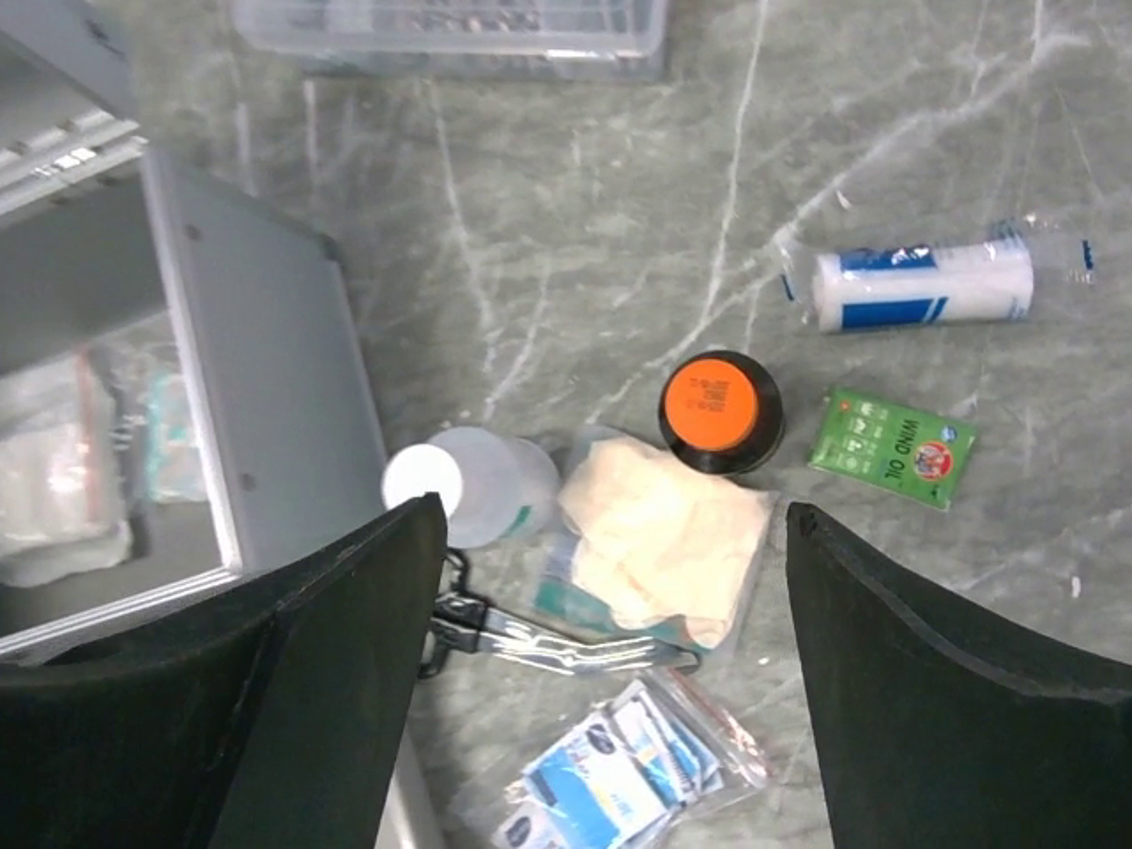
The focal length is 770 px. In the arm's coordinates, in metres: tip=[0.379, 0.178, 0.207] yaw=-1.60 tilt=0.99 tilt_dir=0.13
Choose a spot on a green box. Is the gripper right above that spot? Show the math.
Green box: pixel (887, 443)
Where the gripper would land: (724, 508)
Gap right in the picture ≈ 0.066 m
Gap up in the picture ≈ 0.026 m
Picture right, in the arm's axes = (cos(yaw), sin(yaw)) = (cos(-1.60), sin(-1.60)) = (-0.029, -1.000)
Picture up, in the arm's axes = (-sin(yaw), cos(yaw)) = (1.000, -0.029)
Move = gap right × picture right + gap up × picture up = 0.066 × (-0.029, -1.000) + 0.026 × (1.000, -0.029) = (0.024, -0.067) m
Goal = tip + move = (0.379, 0.178) + (0.024, -0.067) = (0.403, 0.111) m
Length of the move = √(0.024² + (-0.067)²) = 0.071 m
Lined up (within 0.02 m)? 0.071 ≥ 0.02, so no
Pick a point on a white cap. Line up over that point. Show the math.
White cap: pixel (423, 469)
Where the gripper would land: (724, 508)
Gap right in the picture ≈ -0.089 m
Gap up in the picture ≈ 0.013 m
Picture right, in the arm's axes = (cos(yaw), sin(yaw)) = (cos(-1.60), sin(-1.60)) = (-0.029, -1.000)
Picture up, in the arm's axes = (-sin(yaw), cos(yaw)) = (1.000, -0.029)
Move = gap right × picture right + gap up × picture up = -0.089 × (-0.029, -1.000) + 0.013 × (1.000, -0.029) = (0.016, 0.089) m
Goal = tip + move = (0.379, 0.178) + (0.016, 0.089) = (0.395, 0.267) m
Length of the move = √(0.016² + 0.089²) = 0.090 m
Lined up to begin with (within 0.02 m)? 0.090 ≥ 0.02, so no
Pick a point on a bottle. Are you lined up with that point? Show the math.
Bottle: pixel (490, 476)
Where the gripper would land: (724, 508)
Gap right in the picture ≈ -0.074 m
Gap up in the picture ≈ 0.011 m
Picture right, in the arm's axes = (cos(yaw), sin(yaw)) = (cos(-1.60), sin(-1.60)) = (-0.029, -1.000)
Picture up, in the arm's axes = (-sin(yaw), cos(yaw)) = (1.000, -0.029)
Move = gap right × picture right + gap up × picture up = -0.074 × (-0.029, -1.000) + 0.011 × (1.000, -0.029) = (0.013, 0.074) m
Goal = tip + move = (0.379, 0.178) + (0.013, 0.074) = (0.392, 0.252) m
Length of the move = √(0.013² + 0.074²) = 0.075 m
Lined up (within 0.02 m)? 0.075 ≥ 0.02, so no
